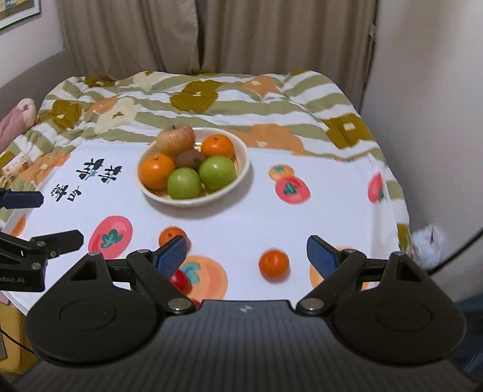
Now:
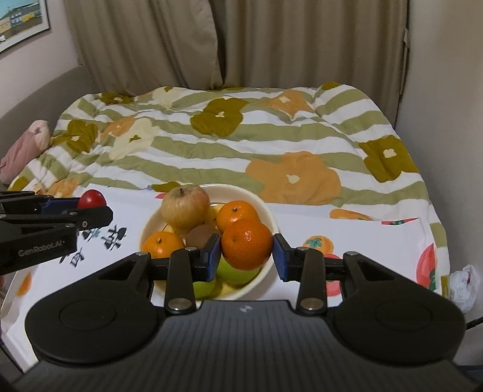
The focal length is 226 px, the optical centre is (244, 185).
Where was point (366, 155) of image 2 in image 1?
[328, 128]
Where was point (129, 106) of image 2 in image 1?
[111, 89]
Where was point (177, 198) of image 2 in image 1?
[171, 131]
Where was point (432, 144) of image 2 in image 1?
[392, 124]
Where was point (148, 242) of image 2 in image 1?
[145, 164]
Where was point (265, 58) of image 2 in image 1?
[240, 47]
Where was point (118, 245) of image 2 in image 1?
[114, 178]
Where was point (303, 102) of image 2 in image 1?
[273, 86]
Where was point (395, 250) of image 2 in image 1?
[348, 177]
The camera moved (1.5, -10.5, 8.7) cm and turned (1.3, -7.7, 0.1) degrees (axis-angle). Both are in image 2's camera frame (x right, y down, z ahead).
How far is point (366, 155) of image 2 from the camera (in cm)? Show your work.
Same point in image 1: (328, 128)
Lens distortion: too large to triangulate
Depth ~ 69.6 cm
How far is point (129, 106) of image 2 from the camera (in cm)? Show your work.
Same point in image 1: (111, 89)
Lens distortion: too large to triangulate
Depth ~ 124.1 cm
